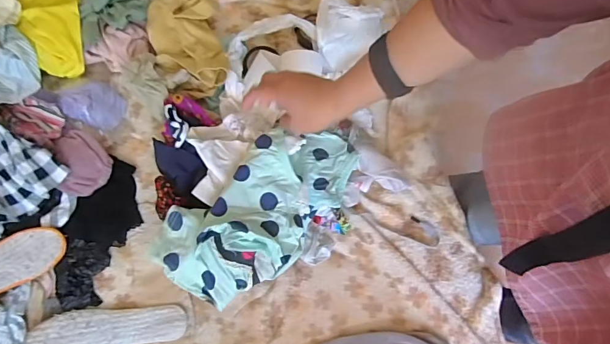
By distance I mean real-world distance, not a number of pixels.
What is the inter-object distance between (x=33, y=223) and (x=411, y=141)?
25.50 inches

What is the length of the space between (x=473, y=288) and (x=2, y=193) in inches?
30.81

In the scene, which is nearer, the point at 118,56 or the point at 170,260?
the point at 170,260

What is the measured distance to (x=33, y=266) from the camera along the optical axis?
645 millimetres

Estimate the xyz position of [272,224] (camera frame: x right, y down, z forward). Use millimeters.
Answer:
(-48, 77, 595)

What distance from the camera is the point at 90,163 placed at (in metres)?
0.668

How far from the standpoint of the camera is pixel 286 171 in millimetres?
614

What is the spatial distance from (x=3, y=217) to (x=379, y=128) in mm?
634

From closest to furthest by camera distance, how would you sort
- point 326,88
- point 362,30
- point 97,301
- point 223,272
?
point 326,88 < point 223,272 < point 97,301 < point 362,30

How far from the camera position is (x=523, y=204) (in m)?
0.545

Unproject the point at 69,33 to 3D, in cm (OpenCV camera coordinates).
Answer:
(-40.0, -23.3, 69.2)

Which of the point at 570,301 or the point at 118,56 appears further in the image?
the point at 118,56

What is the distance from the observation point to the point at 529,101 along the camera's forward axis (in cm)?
53.1

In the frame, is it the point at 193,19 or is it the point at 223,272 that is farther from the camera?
the point at 193,19

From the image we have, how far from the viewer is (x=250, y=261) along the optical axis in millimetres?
587

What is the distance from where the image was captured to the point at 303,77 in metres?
0.552

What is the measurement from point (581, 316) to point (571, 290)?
3.5cm

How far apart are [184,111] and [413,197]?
0.401 metres

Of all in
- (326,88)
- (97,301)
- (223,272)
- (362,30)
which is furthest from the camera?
(362,30)

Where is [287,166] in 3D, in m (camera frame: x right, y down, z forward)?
(-0.026, -0.007, 0.615)

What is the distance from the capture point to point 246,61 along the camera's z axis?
74.5 centimetres

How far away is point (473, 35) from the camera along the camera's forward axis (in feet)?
1.258

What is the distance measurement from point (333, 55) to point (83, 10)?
43.8 centimetres
